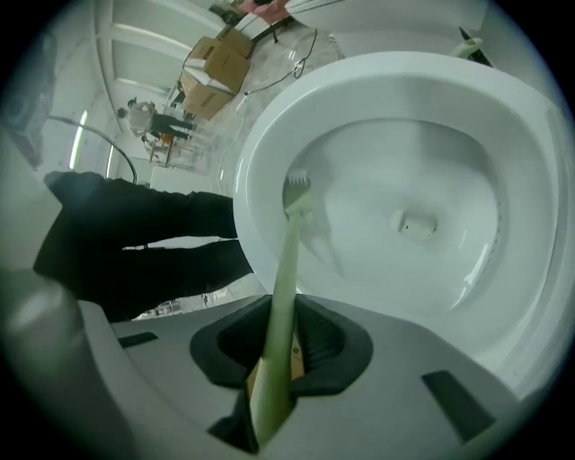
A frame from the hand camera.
distance from camera to the toilet brush located at x=290, y=252: 13.2 cm
the spot at pixel x=217, y=119 depth estimate: 131.1 cm
the spot at pixel x=224, y=137 camera depth: 115.2 cm
camera range to the spot at pixel x=374, y=210: 26.0 cm
additional distance the spot at pixel x=223, y=157 beyond the spot at pixel x=304, y=126: 94.9 cm
the spot at pixel x=404, y=222 distance from viewpoint: 25.9 cm
